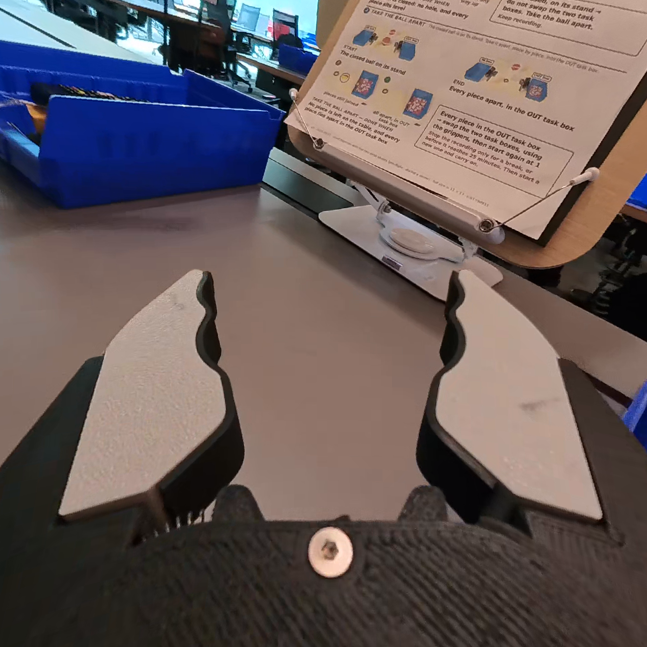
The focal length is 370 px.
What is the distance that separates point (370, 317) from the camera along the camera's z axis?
0.344 metres

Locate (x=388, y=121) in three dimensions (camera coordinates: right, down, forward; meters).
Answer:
(0.066, -0.204, 0.356)

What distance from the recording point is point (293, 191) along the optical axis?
54.7 centimetres

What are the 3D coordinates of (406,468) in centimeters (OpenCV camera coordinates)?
(5.0, 8.5, 23.2)

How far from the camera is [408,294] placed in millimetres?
396

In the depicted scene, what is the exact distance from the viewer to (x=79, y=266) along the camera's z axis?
0.295 metres

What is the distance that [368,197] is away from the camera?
48.6cm

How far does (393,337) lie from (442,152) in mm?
179

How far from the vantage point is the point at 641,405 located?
0.166 meters

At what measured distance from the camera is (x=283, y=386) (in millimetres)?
256

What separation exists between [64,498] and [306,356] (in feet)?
0.730

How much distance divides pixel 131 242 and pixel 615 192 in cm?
41.1

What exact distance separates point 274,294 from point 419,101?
9.27 inches

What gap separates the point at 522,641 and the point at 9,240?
38.4 centimetres

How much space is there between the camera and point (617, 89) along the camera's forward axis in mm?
282

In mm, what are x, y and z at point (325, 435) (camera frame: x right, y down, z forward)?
(2, 66, 235)

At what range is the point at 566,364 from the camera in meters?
0.086

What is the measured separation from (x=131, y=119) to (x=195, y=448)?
0.375m
